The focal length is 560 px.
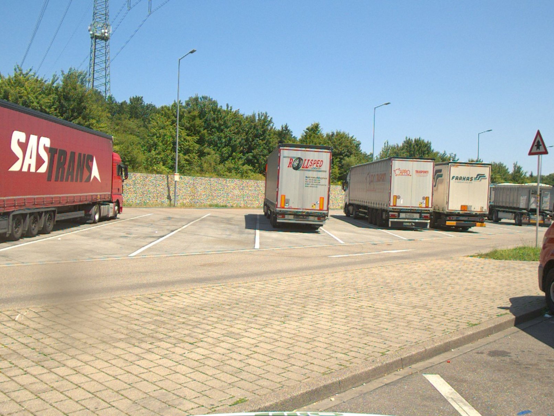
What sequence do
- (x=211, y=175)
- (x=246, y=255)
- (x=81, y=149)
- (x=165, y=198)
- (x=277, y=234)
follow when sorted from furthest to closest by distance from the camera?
(x=211, y=175), (x=165, y=198), (x=277, y=234), (x=81, y=149), (x=246, y=255)

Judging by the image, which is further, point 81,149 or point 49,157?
point 81,149

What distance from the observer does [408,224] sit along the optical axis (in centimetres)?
3246

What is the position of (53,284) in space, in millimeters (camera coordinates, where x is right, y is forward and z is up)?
(-4021, 9994, -1306)

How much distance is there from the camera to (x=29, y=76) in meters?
44.8

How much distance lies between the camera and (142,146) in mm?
51975

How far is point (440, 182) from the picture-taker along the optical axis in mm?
34516

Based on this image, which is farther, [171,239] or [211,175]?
[211,175]

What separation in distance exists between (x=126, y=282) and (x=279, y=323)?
448cm

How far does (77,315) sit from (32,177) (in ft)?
42.9

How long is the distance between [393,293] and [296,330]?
3.23 metres

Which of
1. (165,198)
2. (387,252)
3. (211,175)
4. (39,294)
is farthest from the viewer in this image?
(211,175)

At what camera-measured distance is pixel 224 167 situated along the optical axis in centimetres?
5653

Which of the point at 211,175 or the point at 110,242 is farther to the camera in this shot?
the point at 211,175

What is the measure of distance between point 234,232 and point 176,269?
41.5ft

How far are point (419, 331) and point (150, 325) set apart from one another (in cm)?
310

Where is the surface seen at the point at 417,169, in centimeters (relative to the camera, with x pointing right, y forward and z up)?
(804, 3221, 210)

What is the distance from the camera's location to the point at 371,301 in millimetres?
8279

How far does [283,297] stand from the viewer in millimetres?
8220

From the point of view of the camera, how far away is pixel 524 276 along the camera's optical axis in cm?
1161

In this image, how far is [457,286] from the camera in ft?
32.5

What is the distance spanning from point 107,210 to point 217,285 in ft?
66.1

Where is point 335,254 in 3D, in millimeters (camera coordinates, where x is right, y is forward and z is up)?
(1744, 16660, -1332)
